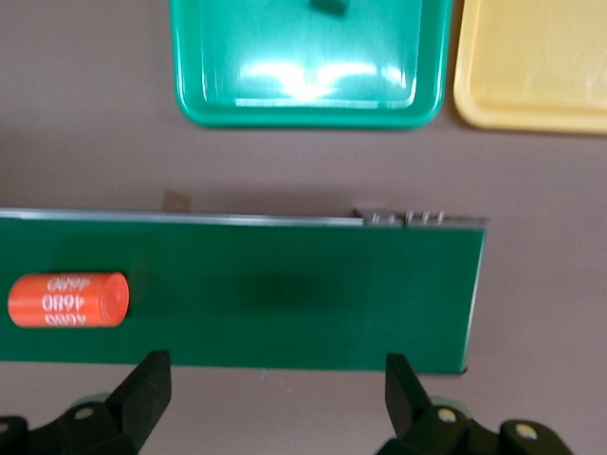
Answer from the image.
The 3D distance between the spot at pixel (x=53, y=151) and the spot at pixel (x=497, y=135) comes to 45.9cm.
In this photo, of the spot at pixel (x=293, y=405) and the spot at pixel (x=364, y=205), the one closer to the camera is the spot at pixel (x=364, y=205).
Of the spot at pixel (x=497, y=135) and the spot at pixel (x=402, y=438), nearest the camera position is the spot at pixel (x=402, y=438).
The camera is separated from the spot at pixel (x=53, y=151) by 37.8cm.
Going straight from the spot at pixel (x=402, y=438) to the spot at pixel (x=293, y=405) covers 40.2cm.
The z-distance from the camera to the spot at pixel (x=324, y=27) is 34.9cm.
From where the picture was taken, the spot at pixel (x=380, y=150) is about 37.8cm away.
